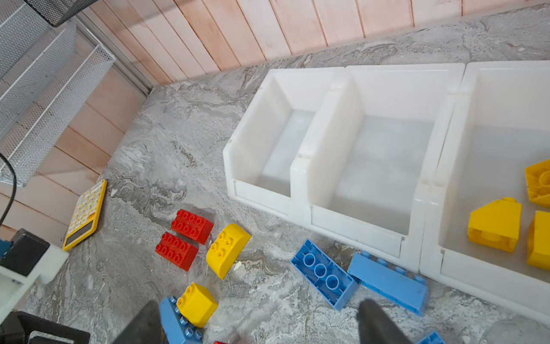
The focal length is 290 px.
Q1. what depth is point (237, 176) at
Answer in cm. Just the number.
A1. 39.2

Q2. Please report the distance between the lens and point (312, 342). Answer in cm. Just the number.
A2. 29.6

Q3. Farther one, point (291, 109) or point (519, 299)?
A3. point (291, 109)

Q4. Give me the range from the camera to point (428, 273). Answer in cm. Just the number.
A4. 25.0

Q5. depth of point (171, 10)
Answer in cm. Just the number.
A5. 58.8

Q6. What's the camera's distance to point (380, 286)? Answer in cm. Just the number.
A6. 26.3

